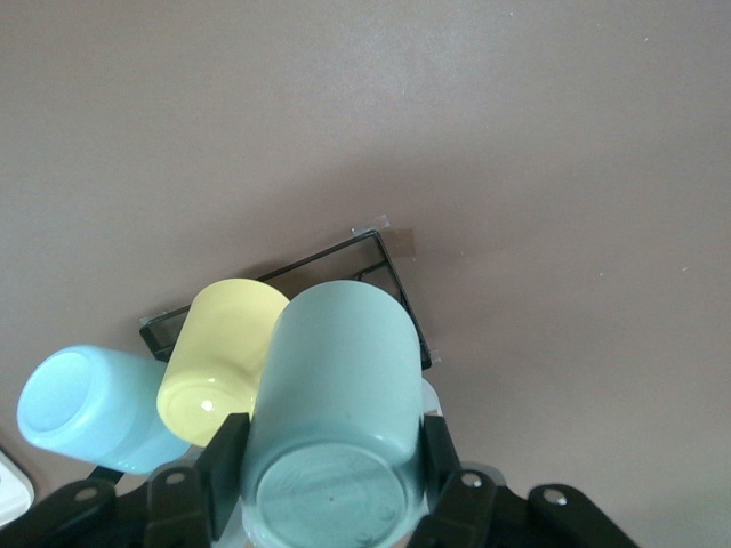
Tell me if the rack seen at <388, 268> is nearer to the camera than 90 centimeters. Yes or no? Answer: Yes.
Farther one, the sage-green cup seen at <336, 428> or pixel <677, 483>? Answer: Pixel <677, 483>.
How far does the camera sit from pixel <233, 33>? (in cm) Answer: Around 31.6 centimeters.
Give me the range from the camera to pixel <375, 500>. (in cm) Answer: Around 12.7 centimeters.
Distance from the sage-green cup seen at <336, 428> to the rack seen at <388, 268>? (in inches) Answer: Around 9.9 inches.
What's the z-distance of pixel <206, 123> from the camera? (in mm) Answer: Around 337 millimeters.
